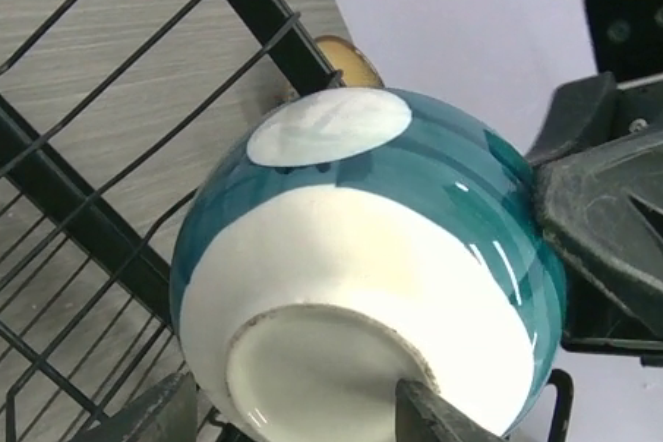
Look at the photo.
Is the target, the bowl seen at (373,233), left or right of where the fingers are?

right

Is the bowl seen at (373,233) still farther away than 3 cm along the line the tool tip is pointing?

no

